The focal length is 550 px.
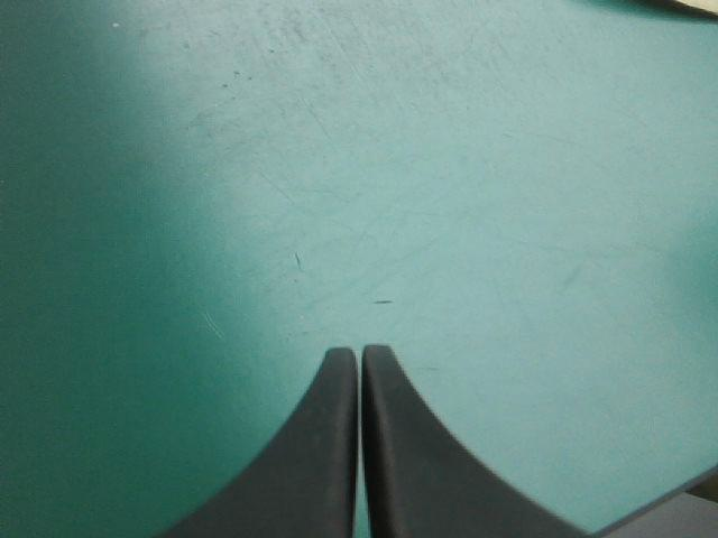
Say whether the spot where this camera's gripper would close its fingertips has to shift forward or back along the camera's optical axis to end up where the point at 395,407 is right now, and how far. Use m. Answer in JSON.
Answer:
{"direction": "back", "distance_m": 0.031}

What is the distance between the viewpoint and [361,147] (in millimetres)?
340

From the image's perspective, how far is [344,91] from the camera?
36.4cm

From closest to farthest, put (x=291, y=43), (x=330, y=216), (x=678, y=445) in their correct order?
(x=678, y=445) → (x=330, y=216) → (x=291, y=43)

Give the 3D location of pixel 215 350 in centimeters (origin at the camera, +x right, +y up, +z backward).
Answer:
(-6.9, -5.5, -27.8)

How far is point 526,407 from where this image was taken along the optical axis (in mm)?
263

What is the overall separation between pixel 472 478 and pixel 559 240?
258 millimetres

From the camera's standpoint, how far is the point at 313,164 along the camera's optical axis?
33.5cm

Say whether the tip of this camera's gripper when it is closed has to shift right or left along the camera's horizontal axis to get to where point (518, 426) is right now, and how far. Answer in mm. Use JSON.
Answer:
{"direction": "right", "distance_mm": 74}

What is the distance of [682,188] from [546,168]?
7.6cm

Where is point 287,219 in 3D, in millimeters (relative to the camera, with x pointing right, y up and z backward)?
(-38, 13, -316)

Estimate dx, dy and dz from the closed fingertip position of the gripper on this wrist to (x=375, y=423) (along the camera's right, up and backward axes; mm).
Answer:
(2, 3, 32)

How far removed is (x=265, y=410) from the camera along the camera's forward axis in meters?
0.264

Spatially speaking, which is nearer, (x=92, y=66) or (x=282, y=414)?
(x=282, y=414)

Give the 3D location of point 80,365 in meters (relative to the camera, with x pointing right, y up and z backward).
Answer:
(-0.134, -0.061, -0.274)

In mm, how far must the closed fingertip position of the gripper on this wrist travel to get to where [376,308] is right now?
168

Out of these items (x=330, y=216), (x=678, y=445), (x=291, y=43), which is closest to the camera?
(x=678, y=445)

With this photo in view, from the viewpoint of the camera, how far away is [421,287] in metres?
0.294

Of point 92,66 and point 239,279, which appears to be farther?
point 92,66

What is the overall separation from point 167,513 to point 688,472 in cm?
23.0

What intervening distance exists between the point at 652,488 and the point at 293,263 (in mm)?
198

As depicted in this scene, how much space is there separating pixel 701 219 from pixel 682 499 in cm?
15.1

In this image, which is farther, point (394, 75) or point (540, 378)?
point (394, 75)

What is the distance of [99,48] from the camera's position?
38.3cm

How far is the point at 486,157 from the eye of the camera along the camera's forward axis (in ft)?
1.101

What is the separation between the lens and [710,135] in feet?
1.121

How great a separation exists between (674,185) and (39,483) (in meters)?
0.361
